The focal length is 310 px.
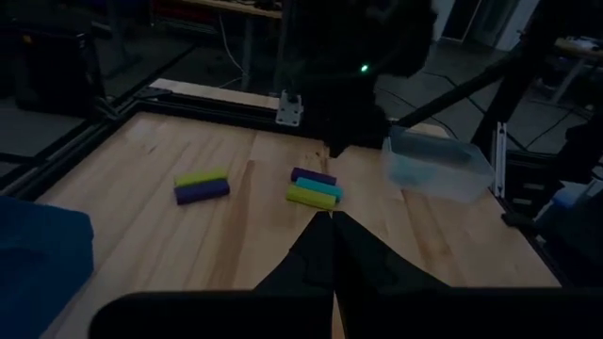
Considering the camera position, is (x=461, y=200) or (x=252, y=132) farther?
(x=252, y=132)

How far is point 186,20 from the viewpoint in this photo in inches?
144.02

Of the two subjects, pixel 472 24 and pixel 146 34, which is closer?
pixel 146 34

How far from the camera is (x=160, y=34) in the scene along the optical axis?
3945mm

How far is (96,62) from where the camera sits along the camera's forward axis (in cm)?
214.1

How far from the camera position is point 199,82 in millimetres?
2912

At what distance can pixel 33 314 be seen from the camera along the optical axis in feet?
0.859

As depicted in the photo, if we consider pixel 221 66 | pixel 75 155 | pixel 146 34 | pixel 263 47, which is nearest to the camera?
pixel 75 155

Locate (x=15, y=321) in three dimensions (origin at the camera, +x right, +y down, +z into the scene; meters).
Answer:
(-0.237, 0.123, 0.250)

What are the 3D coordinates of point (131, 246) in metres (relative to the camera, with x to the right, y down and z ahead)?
(-0.205, 0.088, 0.361)

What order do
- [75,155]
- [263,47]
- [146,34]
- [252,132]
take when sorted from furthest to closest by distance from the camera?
[146,34], [263,47], [252,132], [75,155]

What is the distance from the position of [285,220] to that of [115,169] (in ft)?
0.909

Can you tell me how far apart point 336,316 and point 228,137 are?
1.290ft

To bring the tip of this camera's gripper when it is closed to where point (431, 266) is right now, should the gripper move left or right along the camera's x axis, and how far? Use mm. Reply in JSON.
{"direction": "right", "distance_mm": 165}

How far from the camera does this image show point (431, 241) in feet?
1.492

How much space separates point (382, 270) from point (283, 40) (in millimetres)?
2727

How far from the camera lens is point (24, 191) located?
37.7 centimetres

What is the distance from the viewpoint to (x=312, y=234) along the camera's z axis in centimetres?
8.4

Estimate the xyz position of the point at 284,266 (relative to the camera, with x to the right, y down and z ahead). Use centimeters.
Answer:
(-0.4, 2.0, 6.6)

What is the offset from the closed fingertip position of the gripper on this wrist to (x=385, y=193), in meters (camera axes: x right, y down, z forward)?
(0.134, 0.018, 0.424)

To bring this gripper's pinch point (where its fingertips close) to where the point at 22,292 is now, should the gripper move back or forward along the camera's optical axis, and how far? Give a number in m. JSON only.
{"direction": "forward", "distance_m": 0.141}

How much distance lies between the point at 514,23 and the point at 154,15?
5403 millimetres

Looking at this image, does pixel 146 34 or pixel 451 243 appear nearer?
pixel 451 243

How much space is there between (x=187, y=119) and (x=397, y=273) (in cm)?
63.7

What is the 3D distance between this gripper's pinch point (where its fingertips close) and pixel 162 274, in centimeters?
30.0

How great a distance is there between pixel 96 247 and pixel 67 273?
7.5 centimetres

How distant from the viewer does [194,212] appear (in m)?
0.424
